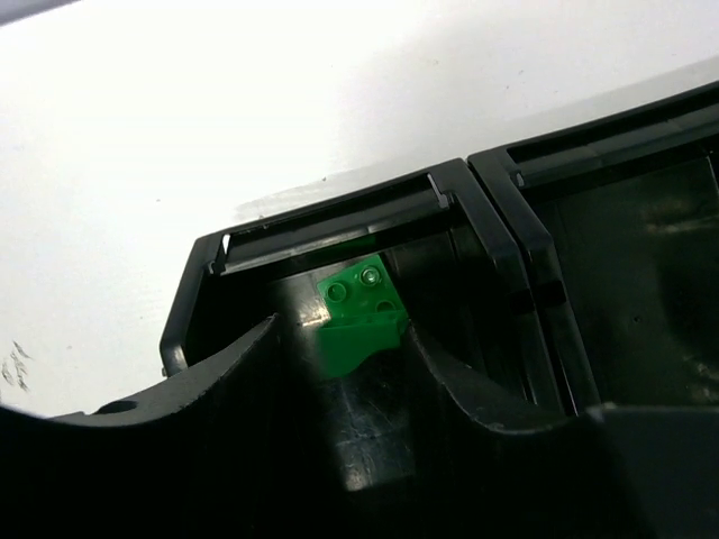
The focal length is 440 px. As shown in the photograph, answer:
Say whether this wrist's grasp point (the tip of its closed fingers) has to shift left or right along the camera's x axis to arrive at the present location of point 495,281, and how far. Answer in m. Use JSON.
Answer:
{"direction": "right", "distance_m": 0.048}

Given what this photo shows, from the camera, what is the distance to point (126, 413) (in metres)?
0.069

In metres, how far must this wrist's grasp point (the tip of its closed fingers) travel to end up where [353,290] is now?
0.045

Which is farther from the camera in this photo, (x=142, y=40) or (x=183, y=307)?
(x=142, y=40)

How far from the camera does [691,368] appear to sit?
0.199 meters

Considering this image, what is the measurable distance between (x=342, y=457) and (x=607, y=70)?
0.221 metres

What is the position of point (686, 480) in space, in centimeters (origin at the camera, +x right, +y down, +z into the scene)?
(2.3, 1.5, 3.1)

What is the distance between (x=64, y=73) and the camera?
222 millimetres

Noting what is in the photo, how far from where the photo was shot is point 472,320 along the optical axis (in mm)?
206

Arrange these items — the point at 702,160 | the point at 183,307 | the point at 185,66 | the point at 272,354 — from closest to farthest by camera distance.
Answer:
1. the point at 272,354
2. the point at 183,307
3. the point at 702,160
4. the point at 185,66

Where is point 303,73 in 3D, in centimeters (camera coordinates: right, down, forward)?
(-2.6, -9.6, 21.0)

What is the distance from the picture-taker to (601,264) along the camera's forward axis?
20.0 cm

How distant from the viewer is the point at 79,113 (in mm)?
223

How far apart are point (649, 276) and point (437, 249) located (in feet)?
0.318

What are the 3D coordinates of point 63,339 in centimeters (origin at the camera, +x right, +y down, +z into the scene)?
(-15.7, 3.6, 23.2)

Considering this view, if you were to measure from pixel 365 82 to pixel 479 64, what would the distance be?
5.3 centimetres

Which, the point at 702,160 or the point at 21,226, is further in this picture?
the point at 21,226

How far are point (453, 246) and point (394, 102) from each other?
73mm

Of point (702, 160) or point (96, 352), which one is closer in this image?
point (702, 160)

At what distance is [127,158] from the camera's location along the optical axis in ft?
0.728

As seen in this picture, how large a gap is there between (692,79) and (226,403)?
234 mm

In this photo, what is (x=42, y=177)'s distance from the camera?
227mm

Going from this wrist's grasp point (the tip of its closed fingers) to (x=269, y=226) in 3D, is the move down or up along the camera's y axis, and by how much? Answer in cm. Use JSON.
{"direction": "up", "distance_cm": 3.7}

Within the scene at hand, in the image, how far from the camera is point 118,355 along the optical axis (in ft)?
0.754

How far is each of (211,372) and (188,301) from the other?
71 mm

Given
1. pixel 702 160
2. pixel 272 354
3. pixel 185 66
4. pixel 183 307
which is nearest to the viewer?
pixel 272 354

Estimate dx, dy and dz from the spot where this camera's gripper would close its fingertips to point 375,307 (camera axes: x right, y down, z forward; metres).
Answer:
(0.014, -0.002, 0.044)
